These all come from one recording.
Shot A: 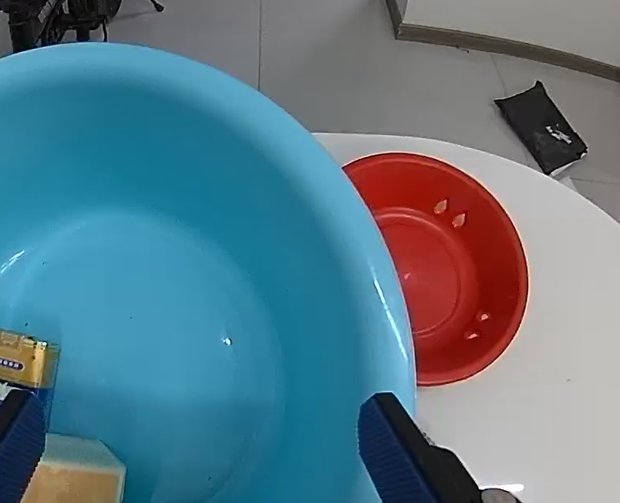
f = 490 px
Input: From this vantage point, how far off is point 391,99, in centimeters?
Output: 139.7 centimeters.
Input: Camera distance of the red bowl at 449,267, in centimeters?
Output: 34.4 centimeters.
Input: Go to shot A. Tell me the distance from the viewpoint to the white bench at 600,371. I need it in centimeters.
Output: 32.8 centimeters.
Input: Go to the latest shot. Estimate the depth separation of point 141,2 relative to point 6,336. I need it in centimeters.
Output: 128.1 centimeters.
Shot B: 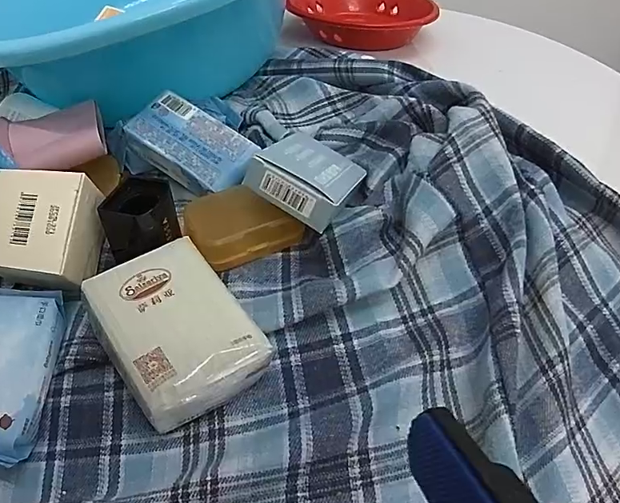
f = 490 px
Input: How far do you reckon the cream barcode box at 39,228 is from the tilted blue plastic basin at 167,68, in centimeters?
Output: 14.1 centimeters.
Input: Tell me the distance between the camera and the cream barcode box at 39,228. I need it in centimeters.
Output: 19.9 centimeters.
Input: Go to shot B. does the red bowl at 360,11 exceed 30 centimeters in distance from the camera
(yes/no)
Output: Yes.
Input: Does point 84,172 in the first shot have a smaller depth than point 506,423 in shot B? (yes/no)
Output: No.
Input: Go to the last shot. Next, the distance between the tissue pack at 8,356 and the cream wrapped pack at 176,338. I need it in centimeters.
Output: 7.6 centimeters.
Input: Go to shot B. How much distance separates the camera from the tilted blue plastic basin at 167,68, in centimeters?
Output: 28.6 centimeters.
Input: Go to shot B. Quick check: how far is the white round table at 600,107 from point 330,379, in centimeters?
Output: 38.8 centimeters.
